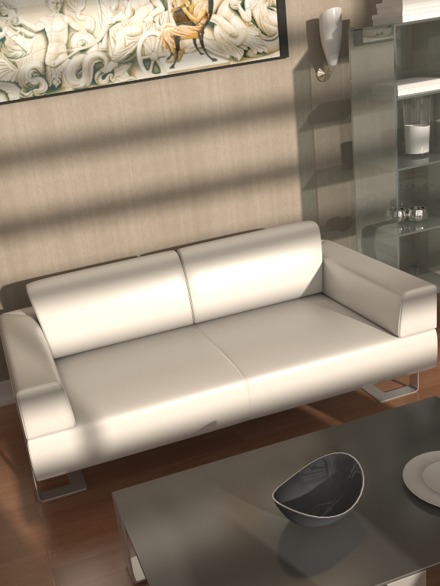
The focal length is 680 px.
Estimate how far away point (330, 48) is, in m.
3.403
